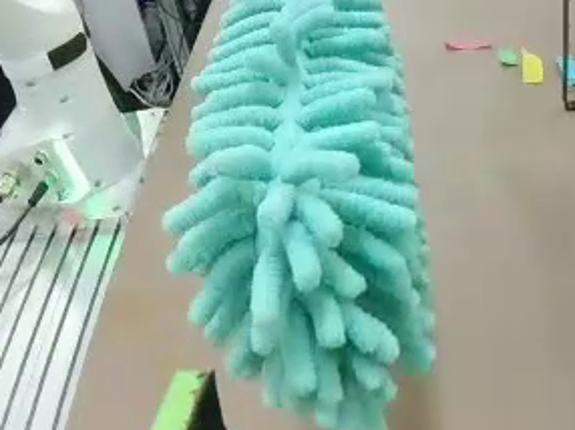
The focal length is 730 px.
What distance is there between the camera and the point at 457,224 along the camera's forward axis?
54.1cm

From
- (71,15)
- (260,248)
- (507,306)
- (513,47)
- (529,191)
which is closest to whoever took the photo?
(260,248)

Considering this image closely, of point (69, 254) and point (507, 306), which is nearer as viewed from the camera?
point (507, 306)

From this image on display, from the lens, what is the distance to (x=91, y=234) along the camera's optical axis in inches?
33.60

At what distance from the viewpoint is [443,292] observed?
0.49 m

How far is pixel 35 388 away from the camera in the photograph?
694 millimetres

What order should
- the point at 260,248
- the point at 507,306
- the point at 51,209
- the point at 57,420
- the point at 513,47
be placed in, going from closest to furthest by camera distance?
the point at 260,248, the point at 507,306, the point at 57,420, the point at 513,47, the point at 51,209

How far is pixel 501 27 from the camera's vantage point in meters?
0.76

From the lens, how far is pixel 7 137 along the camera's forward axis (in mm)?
885

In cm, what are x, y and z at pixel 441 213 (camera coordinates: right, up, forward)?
(11.8, 0.0, 55.2)

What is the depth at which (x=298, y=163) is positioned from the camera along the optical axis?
0.17m

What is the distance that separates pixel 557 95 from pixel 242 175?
0.54 meters

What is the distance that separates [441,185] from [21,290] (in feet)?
1.65

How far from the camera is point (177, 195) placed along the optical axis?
642 mm

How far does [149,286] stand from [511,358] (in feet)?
0.91

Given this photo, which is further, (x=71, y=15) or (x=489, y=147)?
(x=71, y=15)

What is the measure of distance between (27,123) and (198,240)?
747 mm

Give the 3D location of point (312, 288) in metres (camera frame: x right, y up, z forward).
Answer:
(0.006, -0.017, 0.165)

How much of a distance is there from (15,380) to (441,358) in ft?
1.52

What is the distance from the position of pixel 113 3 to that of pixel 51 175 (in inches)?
65.04

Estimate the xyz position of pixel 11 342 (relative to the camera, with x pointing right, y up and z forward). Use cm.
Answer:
(-30.3, -14.0, 74.7)

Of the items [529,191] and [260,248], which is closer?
[260,248]

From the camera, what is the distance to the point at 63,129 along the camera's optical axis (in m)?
0.85
